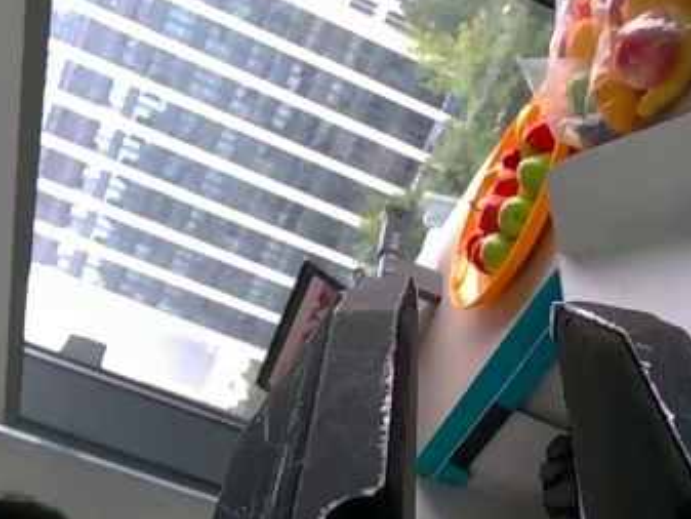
Looking through the camera, the surface at [669, 99] is about 451 mm away.
For the surface at [665, 200] versus the surface at [587, 333], closer to the camera is the surface at [587, 333].
The camera sees the surface at [673, 460] at a depth of 65 mm.
The surface at [673, 460] lies at a distance from the surface at [616, 130] of about 436 mm.
Between the surface at [651, 222] and the surface at [616, 130], the lens is nearest to the surface at [651, 222].
